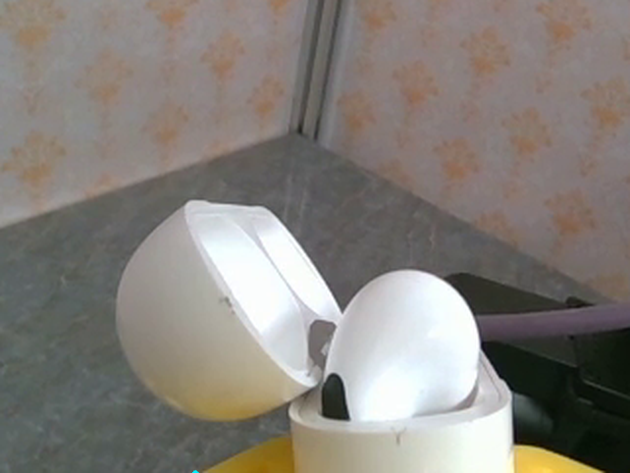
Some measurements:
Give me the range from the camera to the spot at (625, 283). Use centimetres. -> 75.3 centimeters
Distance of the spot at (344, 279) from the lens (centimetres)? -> 67.2 centimeters
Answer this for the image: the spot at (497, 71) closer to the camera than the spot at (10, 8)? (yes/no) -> no
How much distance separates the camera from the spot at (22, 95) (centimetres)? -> 65.4 centimeters
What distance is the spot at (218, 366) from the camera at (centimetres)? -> 6.9 centimeters
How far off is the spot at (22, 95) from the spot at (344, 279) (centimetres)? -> 30.5 centimeters
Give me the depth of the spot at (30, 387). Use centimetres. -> 51.9 centimeters
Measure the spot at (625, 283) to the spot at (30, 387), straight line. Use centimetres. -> 54.8 centimeters
